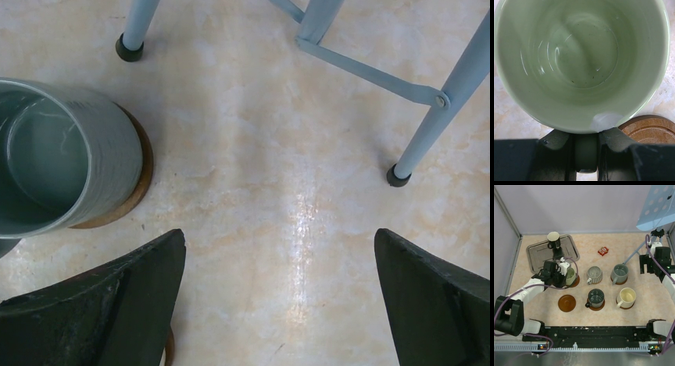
Prompt: Does the grey-blue cup at (26,155) lie on the left-hand or right-hand side of the gripper?
Response: Left

Prompt: Distance the end effector must still advance to draw even with the grey-blue cup at (26,155)?
Response: 4.1 inches

